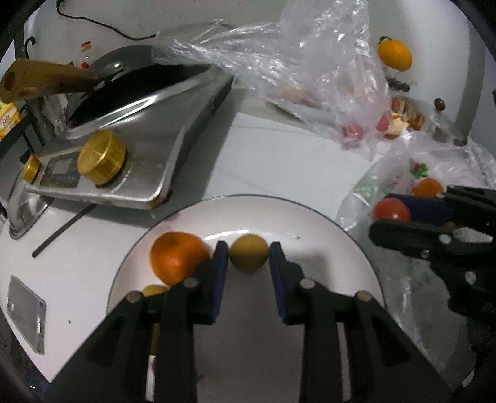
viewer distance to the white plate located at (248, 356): 89 mm.
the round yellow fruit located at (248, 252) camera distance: 110 mm.
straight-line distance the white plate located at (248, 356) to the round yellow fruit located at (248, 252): 70 mm.
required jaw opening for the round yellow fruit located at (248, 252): 24 mm.
